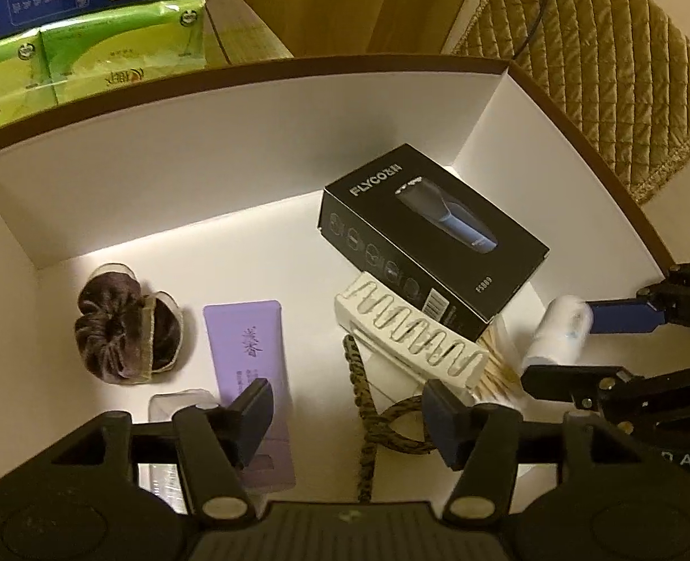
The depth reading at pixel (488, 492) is 0.063 m.
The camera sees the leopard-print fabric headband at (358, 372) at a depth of 0.238 m.
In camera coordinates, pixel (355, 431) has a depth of 0.227 m.
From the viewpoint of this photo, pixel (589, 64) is 0.483 m away.
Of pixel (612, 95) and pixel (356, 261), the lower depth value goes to pixel (356, 261).
